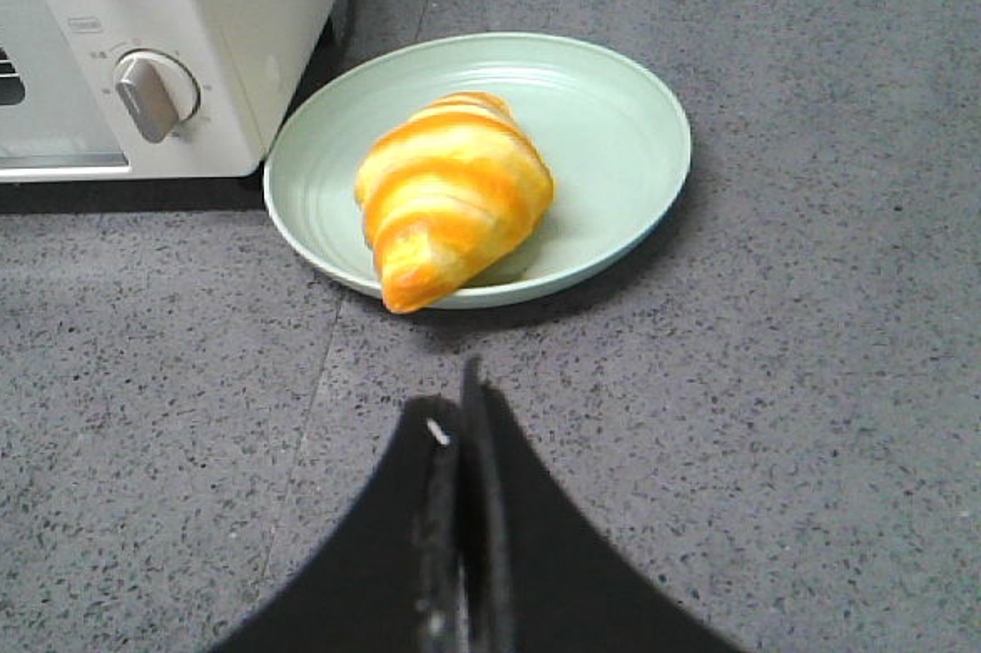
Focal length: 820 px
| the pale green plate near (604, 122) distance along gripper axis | 12 inches |
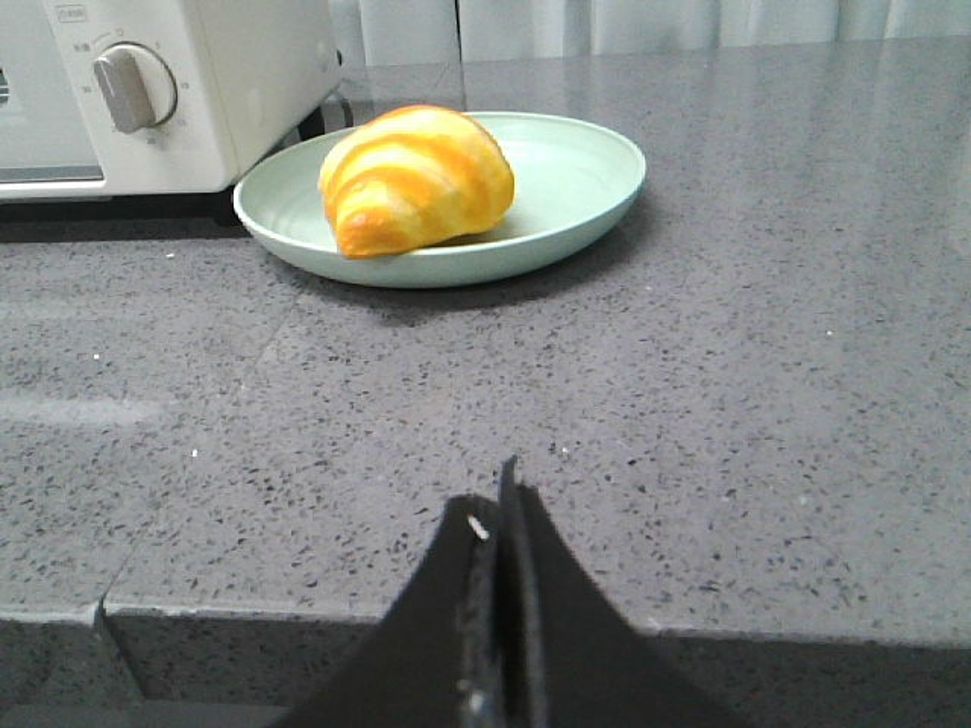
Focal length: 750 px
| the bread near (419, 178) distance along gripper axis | 7 inches |
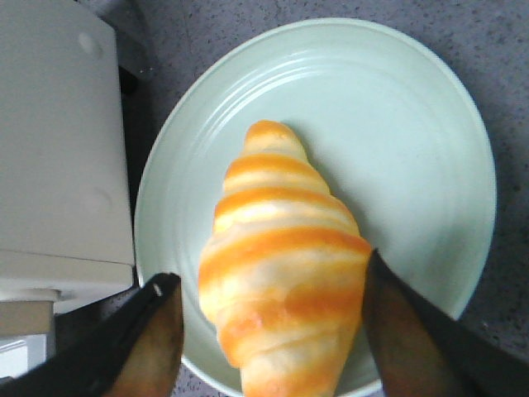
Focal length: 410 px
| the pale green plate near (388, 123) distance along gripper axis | 4 inches |
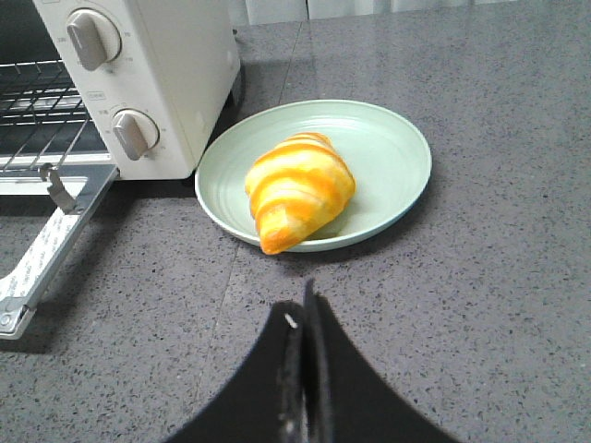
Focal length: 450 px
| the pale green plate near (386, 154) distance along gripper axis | 12 inches |
